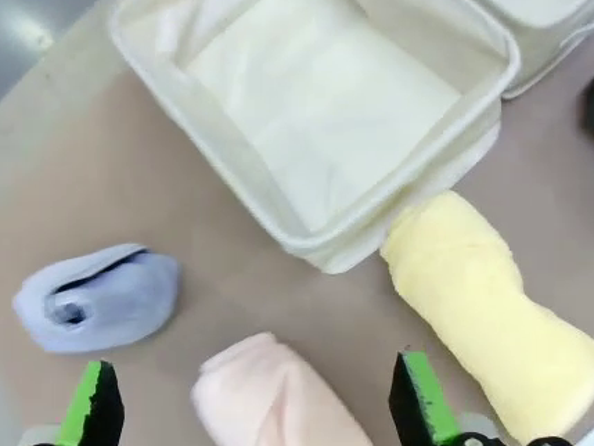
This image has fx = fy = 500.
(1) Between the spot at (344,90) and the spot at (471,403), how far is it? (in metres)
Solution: 0.311
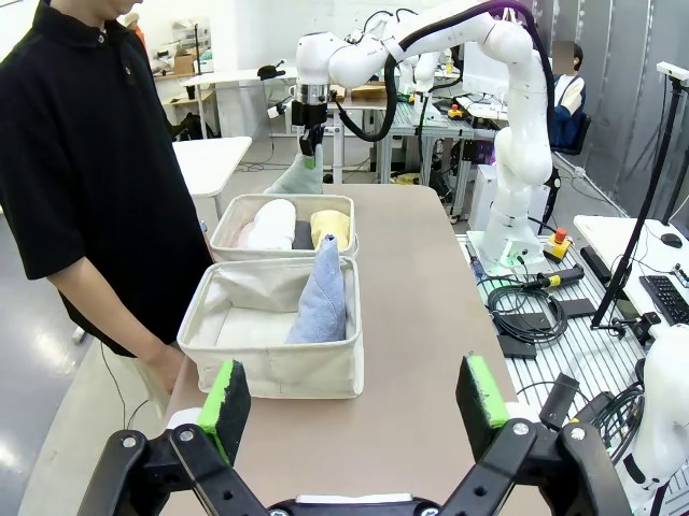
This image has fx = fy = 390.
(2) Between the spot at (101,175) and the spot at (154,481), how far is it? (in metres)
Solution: 0.590
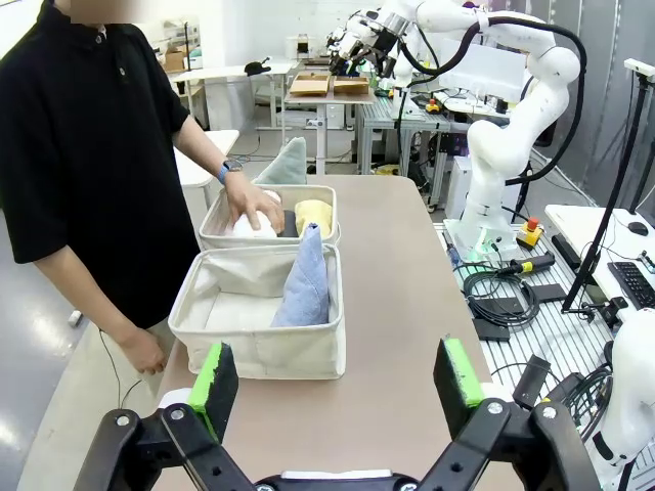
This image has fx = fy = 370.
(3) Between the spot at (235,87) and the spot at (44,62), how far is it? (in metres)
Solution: 3.935
